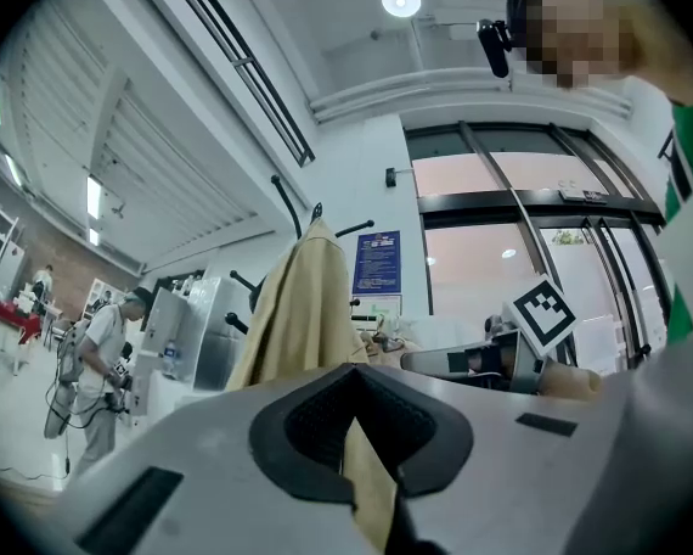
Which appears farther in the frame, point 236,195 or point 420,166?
point 420,166

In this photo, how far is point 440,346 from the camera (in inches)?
26.83

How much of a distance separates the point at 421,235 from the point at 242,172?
4.211 feet

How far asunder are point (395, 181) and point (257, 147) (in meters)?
1.127

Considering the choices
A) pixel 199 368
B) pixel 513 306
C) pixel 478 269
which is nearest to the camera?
pixel 513 306

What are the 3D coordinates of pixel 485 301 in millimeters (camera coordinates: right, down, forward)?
(1002, 174, 1130)

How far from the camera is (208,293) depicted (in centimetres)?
98.2

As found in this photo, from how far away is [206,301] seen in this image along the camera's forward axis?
3.150ft

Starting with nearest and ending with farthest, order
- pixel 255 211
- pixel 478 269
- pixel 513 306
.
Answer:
1. pixel 513 306
2. pixel 478 269
3. pixel 255 211

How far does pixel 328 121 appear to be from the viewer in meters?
2.537

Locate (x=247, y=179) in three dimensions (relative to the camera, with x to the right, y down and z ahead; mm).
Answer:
(-702, -691, 1117)

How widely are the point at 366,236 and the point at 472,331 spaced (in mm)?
892

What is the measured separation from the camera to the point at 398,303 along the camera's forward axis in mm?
992

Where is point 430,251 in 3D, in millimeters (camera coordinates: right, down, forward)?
(715, -221, 1461)

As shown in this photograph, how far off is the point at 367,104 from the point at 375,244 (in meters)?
2.588

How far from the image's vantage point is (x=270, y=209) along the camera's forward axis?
4.572 ft

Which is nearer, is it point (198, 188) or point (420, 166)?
point (198, 188)

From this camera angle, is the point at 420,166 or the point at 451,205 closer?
the point at 451,205

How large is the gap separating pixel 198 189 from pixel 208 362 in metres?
1.703

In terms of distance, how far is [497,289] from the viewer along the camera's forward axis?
3.692ft

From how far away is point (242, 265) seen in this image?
1725mm

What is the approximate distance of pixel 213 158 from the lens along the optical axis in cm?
94.1

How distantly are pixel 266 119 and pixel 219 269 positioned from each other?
5.271ft
